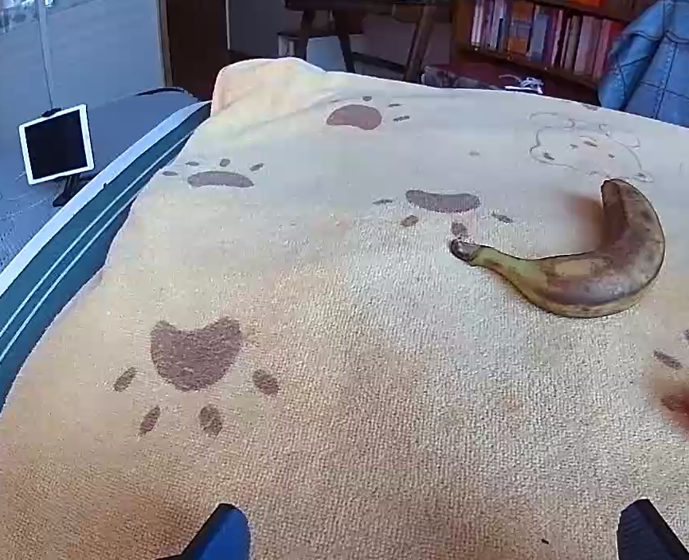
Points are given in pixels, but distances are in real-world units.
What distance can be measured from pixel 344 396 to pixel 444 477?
4.8cm

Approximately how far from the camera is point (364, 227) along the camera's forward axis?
0.826ft

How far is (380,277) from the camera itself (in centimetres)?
22.1

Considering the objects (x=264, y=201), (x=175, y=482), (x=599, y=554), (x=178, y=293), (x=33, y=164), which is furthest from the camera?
(x=33, y=164)

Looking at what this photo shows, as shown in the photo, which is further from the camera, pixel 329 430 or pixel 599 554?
pixel 329 430

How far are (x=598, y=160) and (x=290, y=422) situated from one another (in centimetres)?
30.3

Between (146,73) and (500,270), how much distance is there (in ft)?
11.59

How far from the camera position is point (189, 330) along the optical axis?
0.20m

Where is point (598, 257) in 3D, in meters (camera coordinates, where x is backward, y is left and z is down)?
(-0.199, -0.112, -0.013)

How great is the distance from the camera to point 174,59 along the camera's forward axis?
11.558ft

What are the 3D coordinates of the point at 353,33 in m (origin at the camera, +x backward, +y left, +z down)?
(-2.818, 0.007, -1.554)

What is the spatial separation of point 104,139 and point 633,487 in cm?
179.4

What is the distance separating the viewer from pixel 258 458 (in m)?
0.16

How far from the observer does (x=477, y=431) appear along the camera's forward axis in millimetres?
161

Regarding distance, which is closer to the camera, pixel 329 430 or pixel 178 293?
pixel 329 430

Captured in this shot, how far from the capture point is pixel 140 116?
68.10 inches

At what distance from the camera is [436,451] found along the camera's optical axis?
0.509ft

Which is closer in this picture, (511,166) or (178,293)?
(178,293)

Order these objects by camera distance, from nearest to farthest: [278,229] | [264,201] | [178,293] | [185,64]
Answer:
[178,293]
[278,229]
[264,201]
[185,64]

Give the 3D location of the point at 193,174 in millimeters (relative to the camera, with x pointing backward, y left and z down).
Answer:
(-314, 102, -73)

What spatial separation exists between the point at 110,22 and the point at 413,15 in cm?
223.7

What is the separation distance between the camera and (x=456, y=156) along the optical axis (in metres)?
0.33

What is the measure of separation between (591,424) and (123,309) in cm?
20.5
